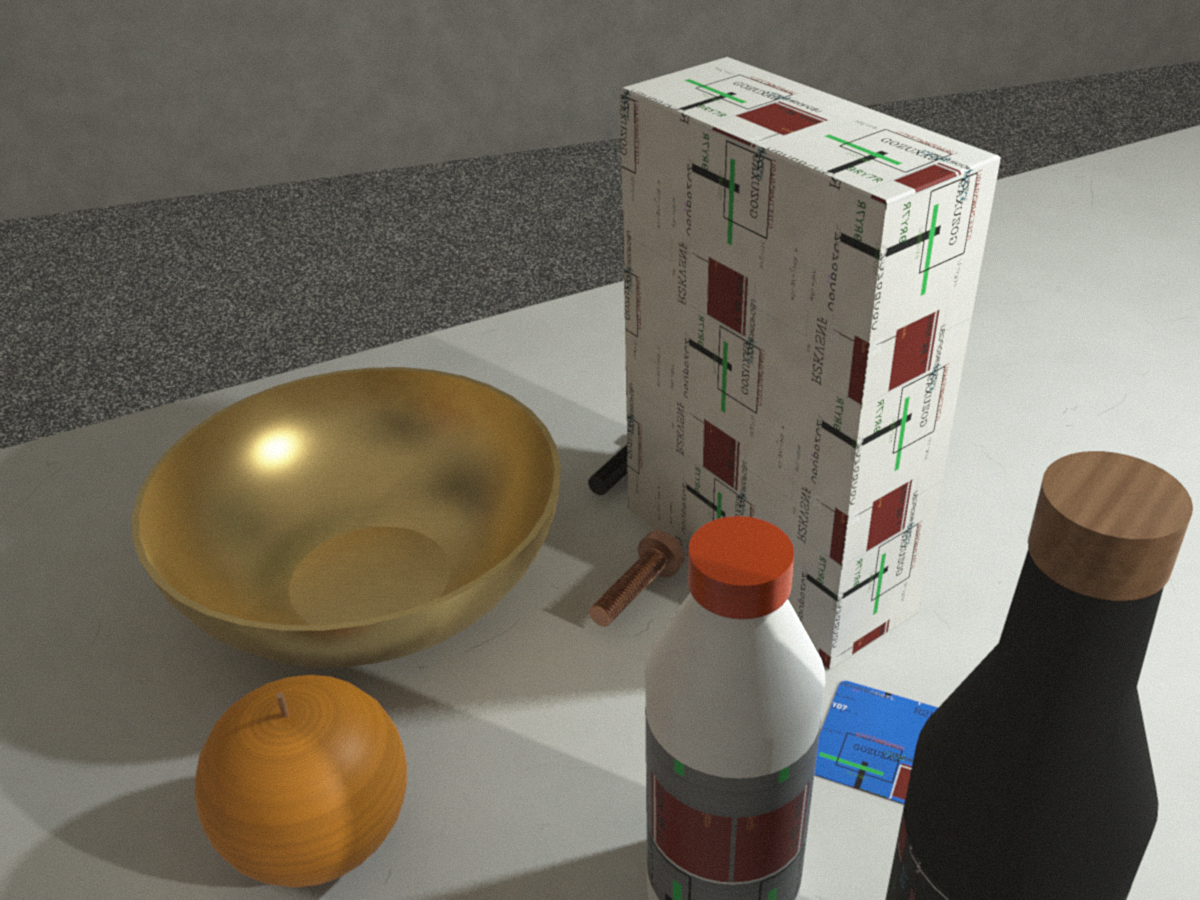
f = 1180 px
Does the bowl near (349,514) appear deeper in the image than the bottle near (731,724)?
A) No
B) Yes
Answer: B) Yes
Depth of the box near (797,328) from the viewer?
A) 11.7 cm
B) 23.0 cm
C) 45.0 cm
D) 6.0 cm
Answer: C) 45.0 cm
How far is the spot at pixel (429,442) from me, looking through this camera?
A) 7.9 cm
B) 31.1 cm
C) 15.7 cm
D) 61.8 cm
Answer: D) 61.8 cm
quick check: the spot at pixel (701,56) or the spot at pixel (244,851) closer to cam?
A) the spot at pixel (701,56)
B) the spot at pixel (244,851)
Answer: B) the spot at pixel (244,851)
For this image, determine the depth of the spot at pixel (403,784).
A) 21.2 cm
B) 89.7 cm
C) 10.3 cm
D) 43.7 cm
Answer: D) 43.7 cm
